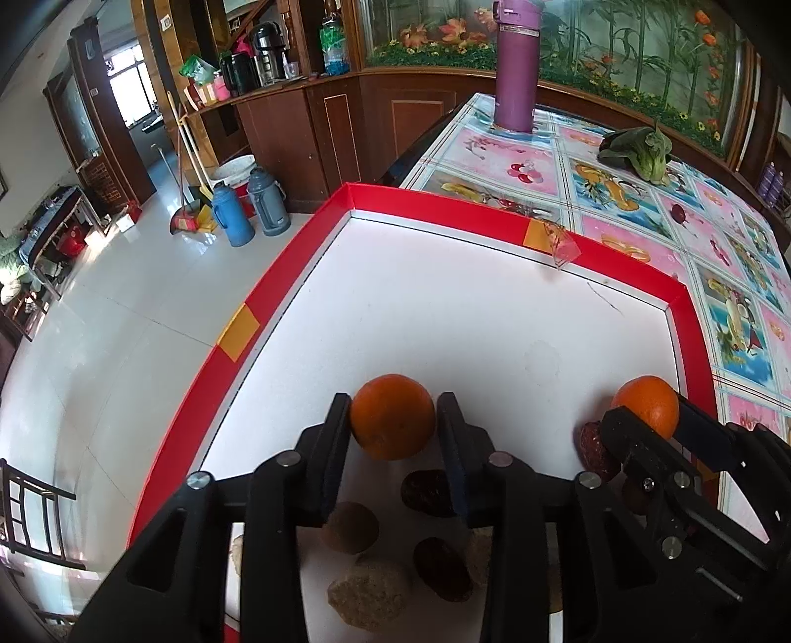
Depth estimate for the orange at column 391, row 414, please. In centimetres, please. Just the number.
10.0
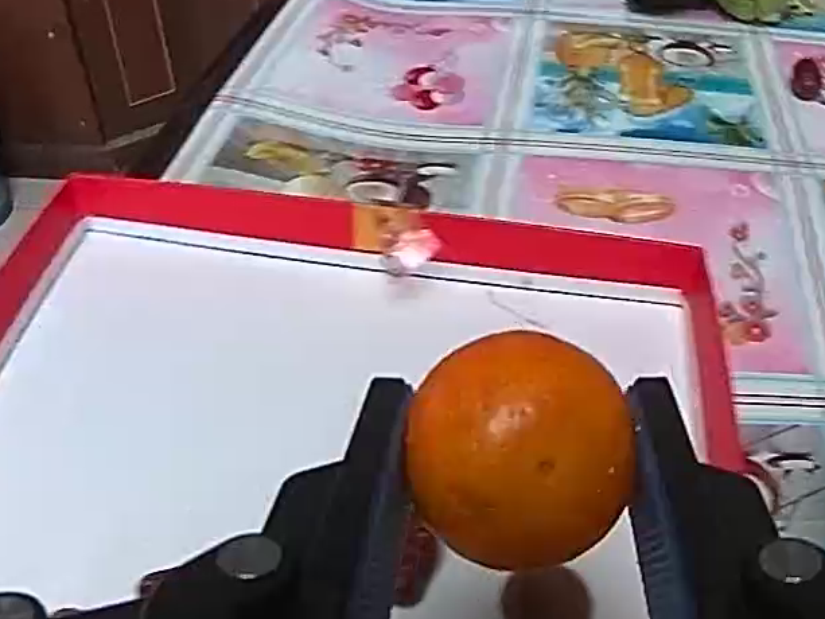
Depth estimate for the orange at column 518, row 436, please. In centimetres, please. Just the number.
9.9
